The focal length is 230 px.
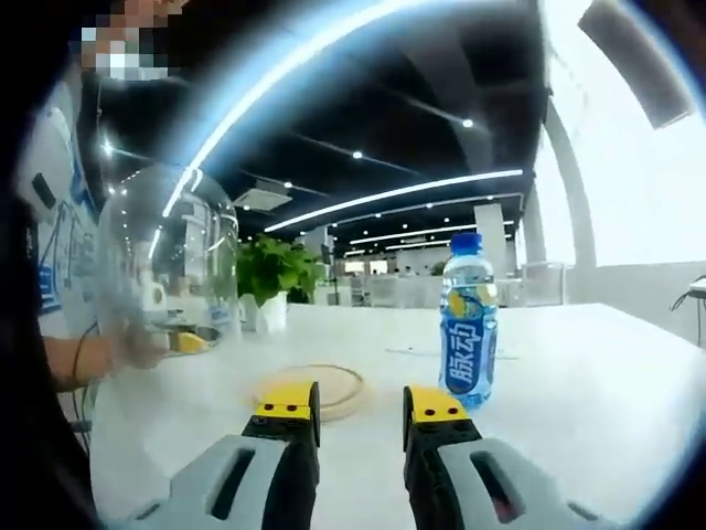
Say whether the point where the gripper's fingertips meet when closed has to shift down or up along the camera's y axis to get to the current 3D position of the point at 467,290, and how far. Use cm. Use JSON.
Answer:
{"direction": "up", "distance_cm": 3.5}

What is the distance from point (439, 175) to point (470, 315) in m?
4.087

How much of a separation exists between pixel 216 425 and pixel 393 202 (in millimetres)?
4886

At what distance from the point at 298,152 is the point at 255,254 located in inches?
116.40

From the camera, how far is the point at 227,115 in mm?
1699

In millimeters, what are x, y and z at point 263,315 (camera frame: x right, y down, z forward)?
(-312, 137, 679)

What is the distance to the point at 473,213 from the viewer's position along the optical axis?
5.014 metres

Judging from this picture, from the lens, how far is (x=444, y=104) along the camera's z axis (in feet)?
7.062

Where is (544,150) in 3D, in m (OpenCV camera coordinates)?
(2.670, -1.775, 2.294)

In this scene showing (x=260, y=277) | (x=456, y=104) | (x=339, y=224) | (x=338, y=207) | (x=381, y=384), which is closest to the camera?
(x=381, y=384)

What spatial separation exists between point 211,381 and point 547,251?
14.489 ft

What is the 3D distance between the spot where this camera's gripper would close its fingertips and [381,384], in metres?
0.228

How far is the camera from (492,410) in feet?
0.676

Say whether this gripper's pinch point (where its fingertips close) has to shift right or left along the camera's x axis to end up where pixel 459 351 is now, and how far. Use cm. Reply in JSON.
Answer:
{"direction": "right", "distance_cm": 9.5}

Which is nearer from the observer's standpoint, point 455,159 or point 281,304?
point 281,304

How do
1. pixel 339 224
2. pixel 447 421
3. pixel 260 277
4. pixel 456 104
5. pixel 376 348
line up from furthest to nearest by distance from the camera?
pixel 339 224 > pixel 456 104 > pixel 260 277 > pixel 376 348 > pixel 447 421

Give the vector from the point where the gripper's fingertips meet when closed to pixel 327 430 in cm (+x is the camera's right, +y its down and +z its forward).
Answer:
(-4.9, 11.5, 8.0)

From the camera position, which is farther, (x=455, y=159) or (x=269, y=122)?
(x=455, y=159)

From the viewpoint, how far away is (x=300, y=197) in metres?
4.248

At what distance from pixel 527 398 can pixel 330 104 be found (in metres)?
2.919

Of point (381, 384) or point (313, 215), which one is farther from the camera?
point (313, 215)

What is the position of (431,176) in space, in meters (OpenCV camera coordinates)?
(1.220, -1.678, 3.741)

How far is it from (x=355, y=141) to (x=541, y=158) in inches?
115.93

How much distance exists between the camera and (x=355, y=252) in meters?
5.359

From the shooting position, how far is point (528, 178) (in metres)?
3.479

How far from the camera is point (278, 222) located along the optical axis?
494.5 centimetres

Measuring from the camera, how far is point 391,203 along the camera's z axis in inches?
186.90
